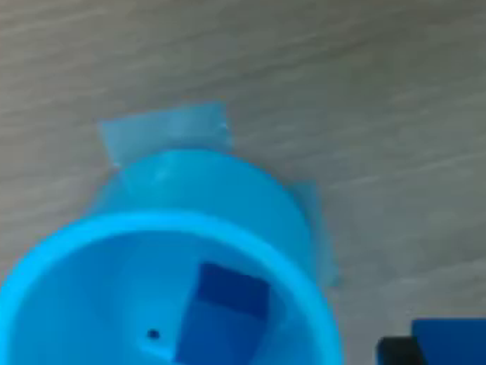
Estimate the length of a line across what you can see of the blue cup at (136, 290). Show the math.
Physical span ≈ 8.7 cm
Endpoints: (0, 290), (319, 290)
Apparent span = 319 − 0 = 319 px
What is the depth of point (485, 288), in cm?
31.6
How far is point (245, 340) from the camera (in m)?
0.287
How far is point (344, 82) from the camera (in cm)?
29.4
